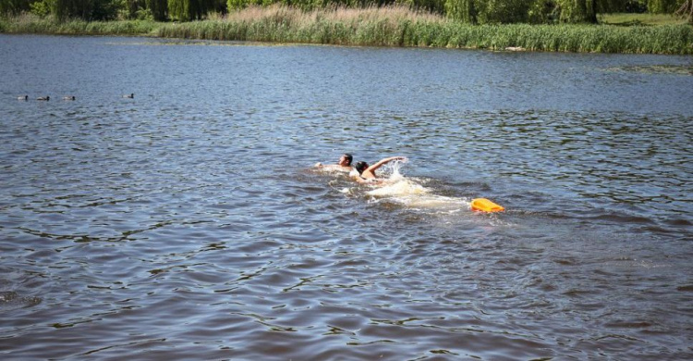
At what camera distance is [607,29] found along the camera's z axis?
5422cm

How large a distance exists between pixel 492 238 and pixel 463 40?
47102mm

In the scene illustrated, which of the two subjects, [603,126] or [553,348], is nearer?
[553,348]

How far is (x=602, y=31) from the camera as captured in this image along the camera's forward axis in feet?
174

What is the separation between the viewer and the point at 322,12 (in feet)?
209

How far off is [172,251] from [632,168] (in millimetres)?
11269

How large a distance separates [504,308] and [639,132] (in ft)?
52.5

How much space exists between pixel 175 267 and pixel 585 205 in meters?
7.59

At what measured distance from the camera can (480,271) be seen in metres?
10.4

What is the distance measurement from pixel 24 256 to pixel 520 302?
21.4 ft

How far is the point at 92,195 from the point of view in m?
14.3

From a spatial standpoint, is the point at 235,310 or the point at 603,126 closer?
the point at 235,310

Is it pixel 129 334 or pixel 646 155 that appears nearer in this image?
pixel 129 334

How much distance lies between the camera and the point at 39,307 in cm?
885

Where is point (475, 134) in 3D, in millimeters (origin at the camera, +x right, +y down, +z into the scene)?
(3714, -1318, 22875)

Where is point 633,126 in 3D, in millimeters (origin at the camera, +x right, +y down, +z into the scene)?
(8837, -1665, 24453)

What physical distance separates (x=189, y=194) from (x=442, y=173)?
18.4 feet

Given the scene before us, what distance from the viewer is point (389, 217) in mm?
13320

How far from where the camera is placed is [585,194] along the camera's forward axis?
15086 mm

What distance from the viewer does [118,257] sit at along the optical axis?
10.7m

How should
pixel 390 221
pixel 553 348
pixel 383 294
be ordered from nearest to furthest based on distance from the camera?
1. pixel 553 348
2. pixel 383 294
3. pixel 390 221

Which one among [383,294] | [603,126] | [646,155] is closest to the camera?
[383,294]

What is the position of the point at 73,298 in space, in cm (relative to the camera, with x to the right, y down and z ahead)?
(-315, 136, 916)
